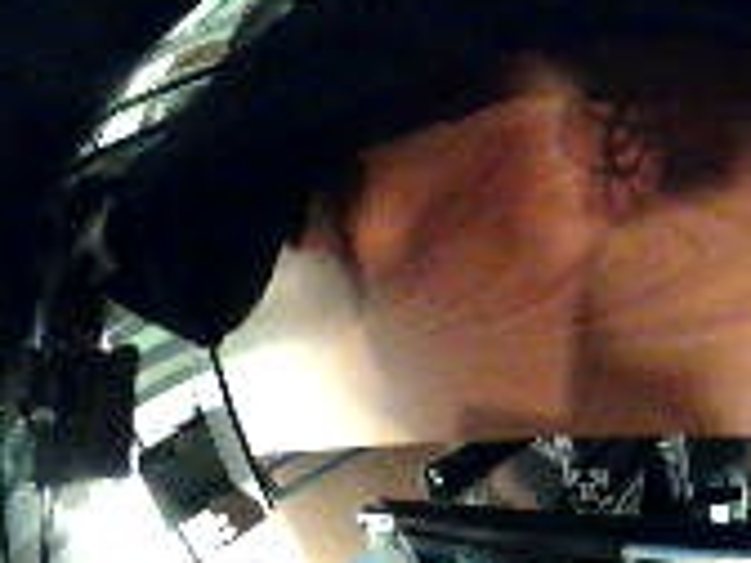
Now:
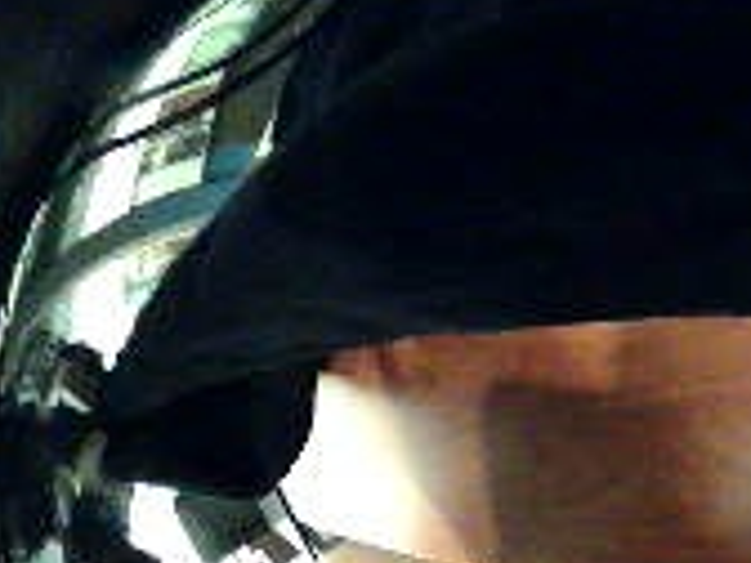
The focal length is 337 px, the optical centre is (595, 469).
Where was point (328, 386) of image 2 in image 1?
[295, 260]
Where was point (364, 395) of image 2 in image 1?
[329, 251]
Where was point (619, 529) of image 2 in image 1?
[591, 328]
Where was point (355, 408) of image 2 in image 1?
[317, 273]
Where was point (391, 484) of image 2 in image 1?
[342, 354]
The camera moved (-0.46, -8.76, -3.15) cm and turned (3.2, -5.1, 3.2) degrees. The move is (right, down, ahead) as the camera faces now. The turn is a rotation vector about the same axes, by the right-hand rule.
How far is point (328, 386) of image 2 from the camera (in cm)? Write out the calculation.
In image 1: (295, 260)
Lens distortion: too large to triangulate
Depth by eye ≈ 28.4 cm
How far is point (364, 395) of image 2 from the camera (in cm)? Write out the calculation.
In image 1: (329, 251)
Lens distortion: too large to triangulate
Depth by eye ≈ 25.2 cm
